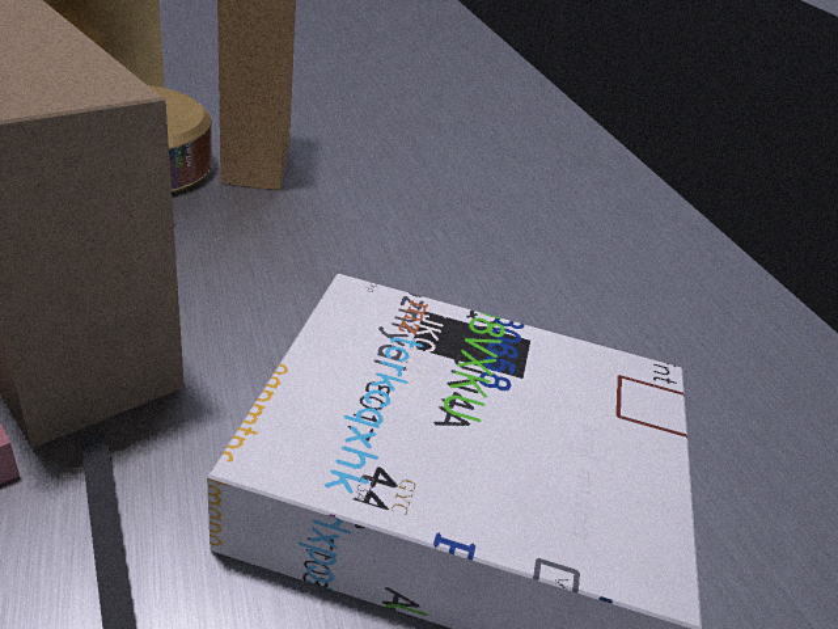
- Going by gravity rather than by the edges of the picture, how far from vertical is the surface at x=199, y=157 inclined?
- approximately 0°
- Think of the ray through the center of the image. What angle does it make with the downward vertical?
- approximately 53°
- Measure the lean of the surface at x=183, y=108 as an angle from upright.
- approximately 90°
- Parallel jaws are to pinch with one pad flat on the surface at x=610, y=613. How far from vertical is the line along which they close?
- approximately 90°
